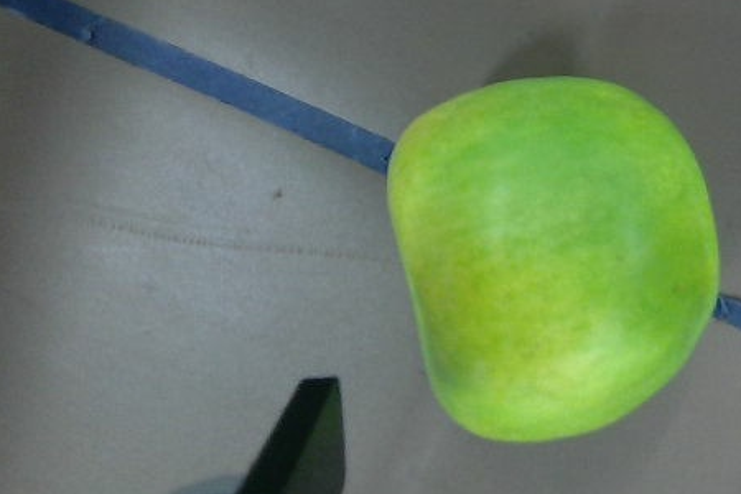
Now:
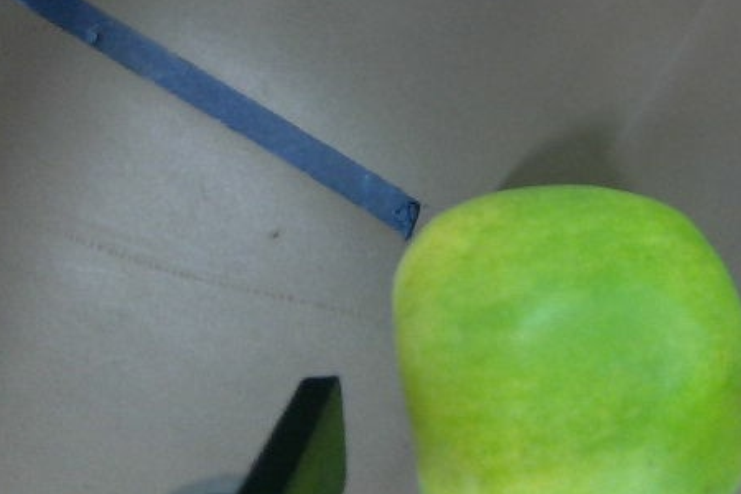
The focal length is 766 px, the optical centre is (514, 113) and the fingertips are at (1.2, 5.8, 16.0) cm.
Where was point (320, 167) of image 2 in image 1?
[310, 128]
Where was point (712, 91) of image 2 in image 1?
[653, 8]
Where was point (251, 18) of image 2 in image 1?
[228, 0]
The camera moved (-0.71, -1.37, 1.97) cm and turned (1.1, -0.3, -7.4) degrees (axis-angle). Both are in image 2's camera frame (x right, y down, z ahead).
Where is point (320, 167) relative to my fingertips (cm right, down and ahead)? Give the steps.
Same point in image 1: (310, 128)
Lens distortion: small
With the camera's turn undone = (310, 128) rotated by (-1.1, 0.3, 7.4) degrees = (313, 117)
Disparity in y = 117 - 167 = -50 px
Pixels from centre = 117 - 113 = 4 px
Depth = (focal length × move down - pixels from centre × move ahead) / disparity = (766 × (-1.37) - 4 × 1.97) / (-50) = (-1049.42 - 7.88) / (-50) = -1057.3 / (-50) = 21.1 cm
Right of the camera = (x - centre x) × depth / focal length = (320 - 514) × 21.1 / 766 = -5.3 cm
Down from the camera = (y - centre y) × depth / focal length = (167 - 113) × 21.1 / 766 = 1.5 cm
Offset = (right, down, depth) - fingertips = (-5.3, 1.5, 21.1) - (1.2, 5.8, 16.0) = (-6.5, -4.3, 5.1) cm
Between the fingers? no
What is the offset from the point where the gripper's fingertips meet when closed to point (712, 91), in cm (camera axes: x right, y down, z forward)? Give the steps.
Same point in image 1: (653, 8)
Lens distortion: small
With the camera's turn undone = (653, 8) rotated by (-1.1, 0.3, 7.4) degrees = (668, 42)
Disparity in y = 42 - 91 = -49 px
Pixels from centre = 42 - 113 = -71 px
Depth = (focal length × move down - pixels from centre × move ahead) / disparity = (766 × (-1.37) - (-71) × 1.97) / (-49) = (-1049.42 - (-139.87)) / (-49) = -909.55 / (-49) = 18.6 cm
Right of the camera = (x - centre x) × depth / focal length = (712 - 514) × 18.6 / 766 = 4.8 cm
Down from the camera = (y - centre y) × depth / focal length = (91 - 113) × 18.6 / 766 = -0.5 cm
Offset = (right, down, depth) - fingertips = (4.8, -0.5, 18.6) - (1.2, 5.8, 16.0) = (3.6, -6.3, 2.6) cm
Between the fingers? no
